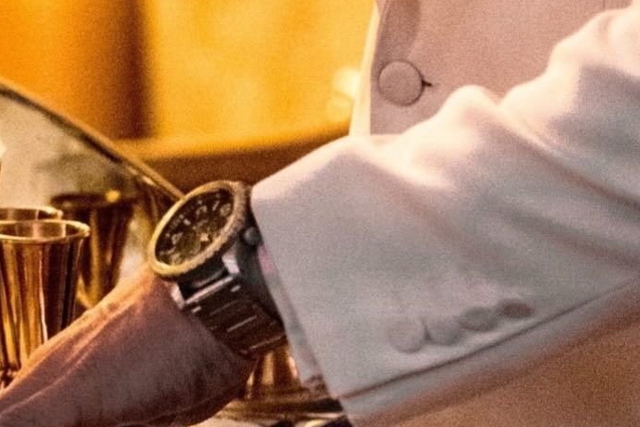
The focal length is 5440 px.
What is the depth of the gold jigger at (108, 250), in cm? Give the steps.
Edges: (66, 191), (93, 306)
True size ~ 5.4 cm
Size in the image = sqrt((93 - 66)**2 + (306 - 191)**2) = 118 px
Distance = focal length * true size / size in the image = 5440 * 5.4 / 118 = 248.9 cm
